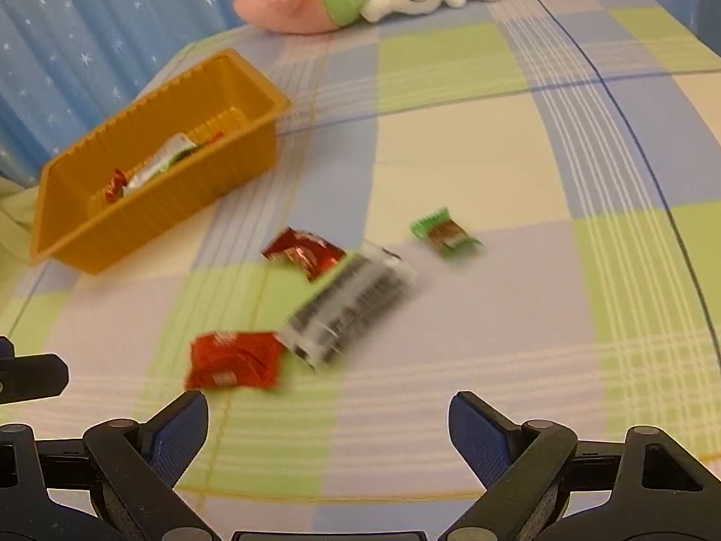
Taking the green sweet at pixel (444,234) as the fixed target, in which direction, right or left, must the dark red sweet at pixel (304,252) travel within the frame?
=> right
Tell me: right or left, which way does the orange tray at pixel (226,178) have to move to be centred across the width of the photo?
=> right
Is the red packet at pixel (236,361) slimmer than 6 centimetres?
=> Yes.
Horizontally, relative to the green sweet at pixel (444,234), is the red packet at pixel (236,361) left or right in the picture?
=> left
